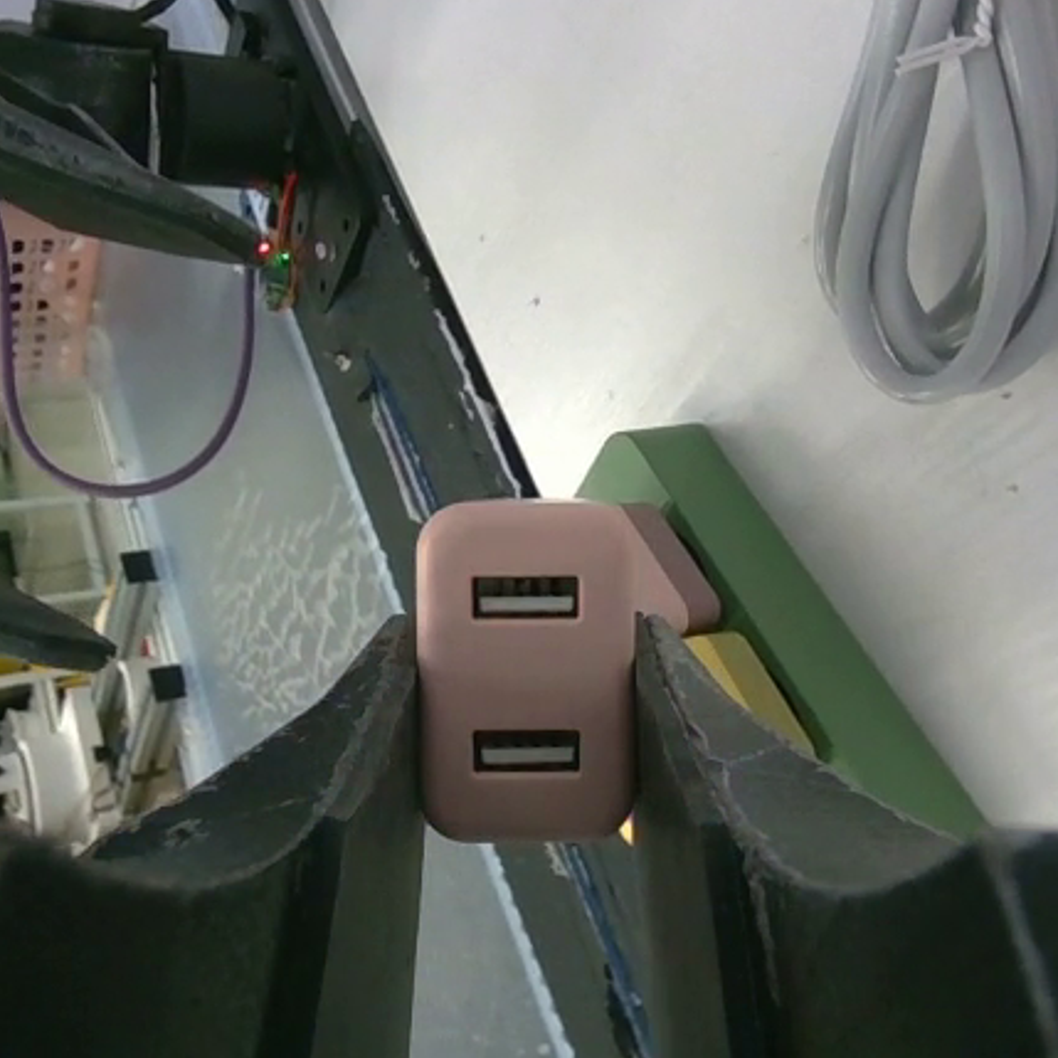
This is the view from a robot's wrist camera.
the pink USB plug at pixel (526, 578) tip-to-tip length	3.9 centimetres
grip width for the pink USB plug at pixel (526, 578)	2.4 centimetres
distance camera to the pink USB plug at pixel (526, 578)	12.4 centimetres
